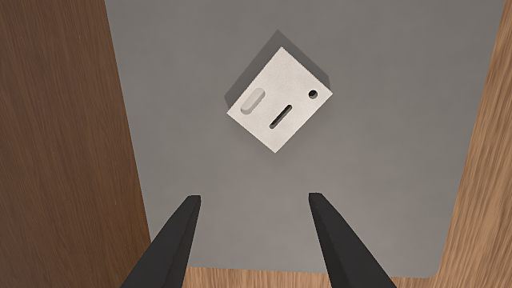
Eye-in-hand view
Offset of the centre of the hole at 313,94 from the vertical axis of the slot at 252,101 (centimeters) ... 5.3 cm
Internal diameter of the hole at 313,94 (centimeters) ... 0.8 cm
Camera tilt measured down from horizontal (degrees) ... 69°
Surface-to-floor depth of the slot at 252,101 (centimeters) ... 0.4 cm
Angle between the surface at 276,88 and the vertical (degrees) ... 90°
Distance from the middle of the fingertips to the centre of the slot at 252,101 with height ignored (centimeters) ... 1.8 cm
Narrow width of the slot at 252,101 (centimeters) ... 1.1 cm
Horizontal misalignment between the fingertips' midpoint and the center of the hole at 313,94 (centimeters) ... 3.8 cm
